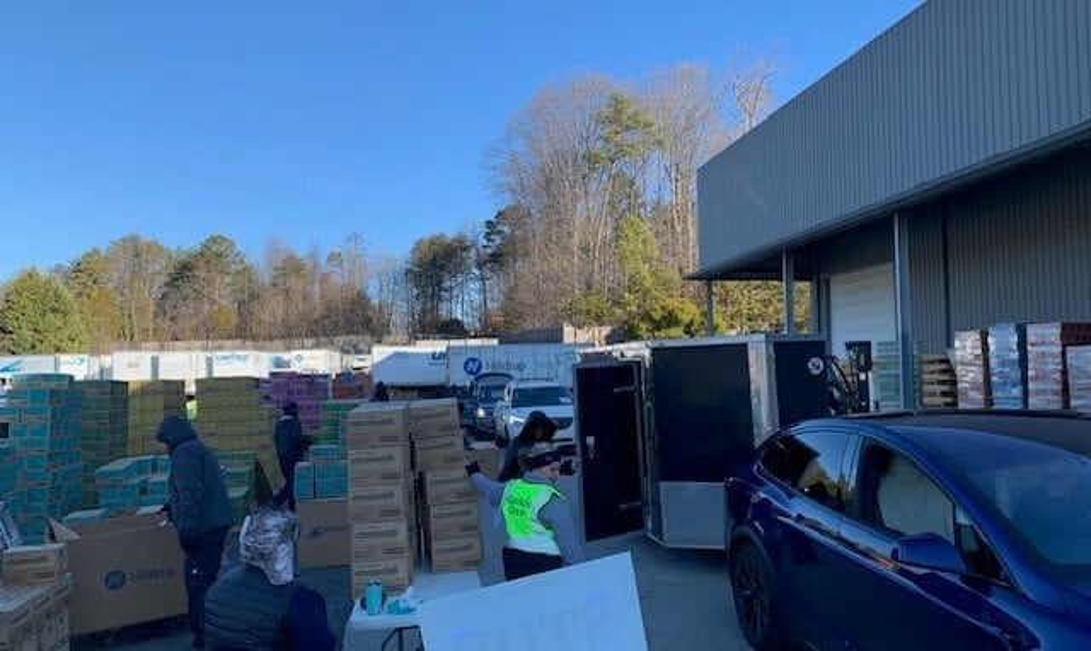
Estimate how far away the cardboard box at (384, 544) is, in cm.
516.8
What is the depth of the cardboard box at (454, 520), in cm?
555.1
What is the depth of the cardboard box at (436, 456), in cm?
584.0
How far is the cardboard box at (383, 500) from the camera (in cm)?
531.2
